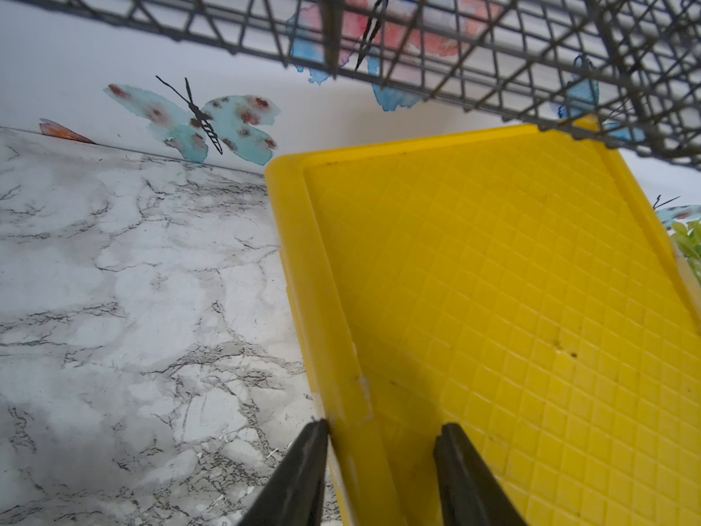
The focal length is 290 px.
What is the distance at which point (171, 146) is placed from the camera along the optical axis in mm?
344

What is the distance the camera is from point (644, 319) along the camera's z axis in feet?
0.407

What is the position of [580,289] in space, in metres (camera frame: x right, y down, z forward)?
(0.104, 0.011, 0.124)

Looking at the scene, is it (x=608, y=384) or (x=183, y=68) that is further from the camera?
(x=183, y=68)

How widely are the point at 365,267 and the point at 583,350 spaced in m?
0.097

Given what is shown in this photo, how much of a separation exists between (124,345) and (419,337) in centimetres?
30.1

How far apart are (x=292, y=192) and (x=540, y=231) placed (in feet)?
0.373

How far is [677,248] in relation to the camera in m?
0.138

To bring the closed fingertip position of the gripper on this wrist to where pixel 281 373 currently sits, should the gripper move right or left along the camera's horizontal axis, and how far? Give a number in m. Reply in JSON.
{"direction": "left", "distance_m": 0.076}

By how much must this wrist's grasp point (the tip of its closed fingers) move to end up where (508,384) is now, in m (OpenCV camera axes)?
(0.049, -0.010, 0.009)

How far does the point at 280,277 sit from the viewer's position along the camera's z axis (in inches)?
13.08

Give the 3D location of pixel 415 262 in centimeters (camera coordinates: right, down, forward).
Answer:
(2.7, 0.0, 11.5)

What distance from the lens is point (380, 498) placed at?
81 mm

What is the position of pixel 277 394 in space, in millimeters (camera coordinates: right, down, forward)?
(-69, 120, 293)

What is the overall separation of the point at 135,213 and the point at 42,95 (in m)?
0.110

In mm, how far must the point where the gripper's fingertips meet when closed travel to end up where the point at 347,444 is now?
14

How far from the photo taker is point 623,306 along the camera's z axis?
4.90 inches

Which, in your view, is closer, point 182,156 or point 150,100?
point 150,100

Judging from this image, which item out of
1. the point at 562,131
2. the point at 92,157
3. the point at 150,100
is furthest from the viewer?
the point at 92,157

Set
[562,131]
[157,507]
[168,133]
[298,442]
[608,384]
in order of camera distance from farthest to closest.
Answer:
1. [168,133]
2. [157,507]
3. [562,131]
4. [608,384]
5. [298,442]

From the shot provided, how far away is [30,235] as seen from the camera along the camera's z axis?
1.030ft

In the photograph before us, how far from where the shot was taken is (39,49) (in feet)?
0.824

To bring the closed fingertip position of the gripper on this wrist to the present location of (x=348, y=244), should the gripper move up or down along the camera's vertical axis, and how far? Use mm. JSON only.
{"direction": "up", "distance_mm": 58}

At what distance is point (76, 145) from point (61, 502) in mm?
318

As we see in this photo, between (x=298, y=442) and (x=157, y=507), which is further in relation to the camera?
(x=157, y=507)

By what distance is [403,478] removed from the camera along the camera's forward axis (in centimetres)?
8.8

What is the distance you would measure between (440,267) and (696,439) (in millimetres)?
128
